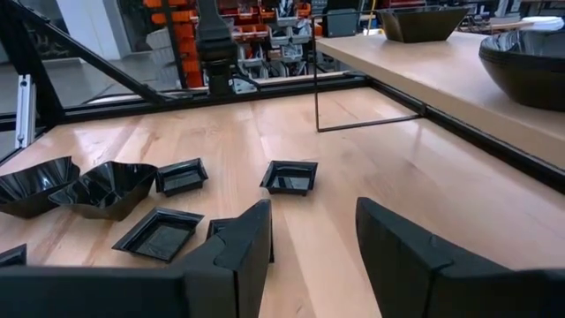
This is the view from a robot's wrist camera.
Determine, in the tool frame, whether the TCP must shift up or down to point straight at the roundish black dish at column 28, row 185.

down

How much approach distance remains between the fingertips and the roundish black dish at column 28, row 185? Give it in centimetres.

25

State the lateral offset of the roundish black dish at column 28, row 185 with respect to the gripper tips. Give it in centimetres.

left 35

